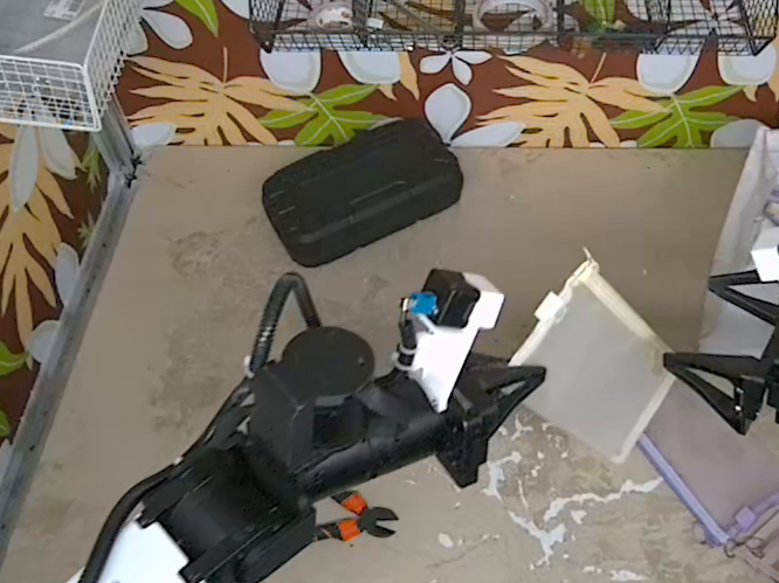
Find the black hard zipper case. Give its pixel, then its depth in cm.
(407, 167), 114.6 cm
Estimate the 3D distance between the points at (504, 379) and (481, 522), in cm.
33.9
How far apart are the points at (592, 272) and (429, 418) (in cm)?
16.7
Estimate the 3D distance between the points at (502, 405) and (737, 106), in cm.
72.7
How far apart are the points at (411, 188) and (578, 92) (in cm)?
27.3
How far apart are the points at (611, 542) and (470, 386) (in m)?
0.382
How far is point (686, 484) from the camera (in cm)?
91.8
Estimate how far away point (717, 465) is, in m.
0.931
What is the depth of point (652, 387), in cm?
97.1
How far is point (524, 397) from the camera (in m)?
0.656
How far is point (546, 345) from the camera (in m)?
0.648
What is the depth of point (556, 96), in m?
1.190
